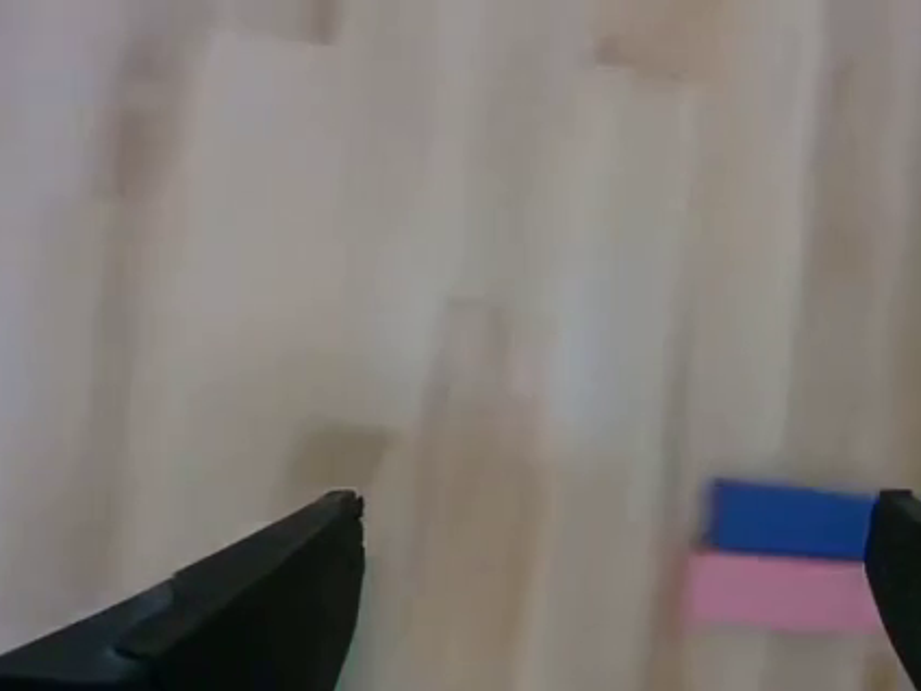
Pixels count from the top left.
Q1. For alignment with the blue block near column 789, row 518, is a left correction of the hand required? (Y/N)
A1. N

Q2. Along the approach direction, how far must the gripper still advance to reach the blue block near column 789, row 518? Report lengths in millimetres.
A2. Approx. 127 mm

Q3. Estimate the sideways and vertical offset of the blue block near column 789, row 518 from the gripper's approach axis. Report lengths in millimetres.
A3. Right 74 mm / down 72 mm

